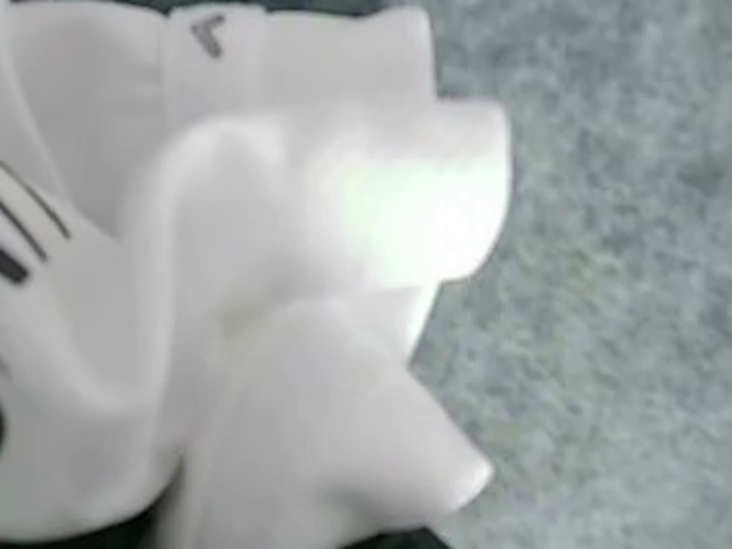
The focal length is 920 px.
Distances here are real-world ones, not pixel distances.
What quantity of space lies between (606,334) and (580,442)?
0.053 feet

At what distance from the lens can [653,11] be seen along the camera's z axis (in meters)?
0.116

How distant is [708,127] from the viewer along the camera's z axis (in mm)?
121

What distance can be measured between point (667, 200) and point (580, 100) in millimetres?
18

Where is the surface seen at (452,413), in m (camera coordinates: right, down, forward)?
(0.012, 0.019, 0.128)

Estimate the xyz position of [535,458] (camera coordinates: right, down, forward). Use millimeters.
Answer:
(24, 26, 132)

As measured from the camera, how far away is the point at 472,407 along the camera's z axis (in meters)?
0.128

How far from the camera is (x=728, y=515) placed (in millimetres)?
137

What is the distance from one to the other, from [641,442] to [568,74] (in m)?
0.053

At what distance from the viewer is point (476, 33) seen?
11.5 centimetres

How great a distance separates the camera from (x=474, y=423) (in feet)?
0.423

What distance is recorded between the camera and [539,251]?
0.123 metres

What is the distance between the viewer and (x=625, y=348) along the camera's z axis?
0.421 feet

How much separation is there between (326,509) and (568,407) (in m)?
0.036

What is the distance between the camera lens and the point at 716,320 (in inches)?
5.06

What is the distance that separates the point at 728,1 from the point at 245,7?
0.060 meters

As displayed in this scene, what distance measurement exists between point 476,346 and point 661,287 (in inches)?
1.01

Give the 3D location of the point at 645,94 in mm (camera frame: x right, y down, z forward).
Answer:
(35, -23, 119)
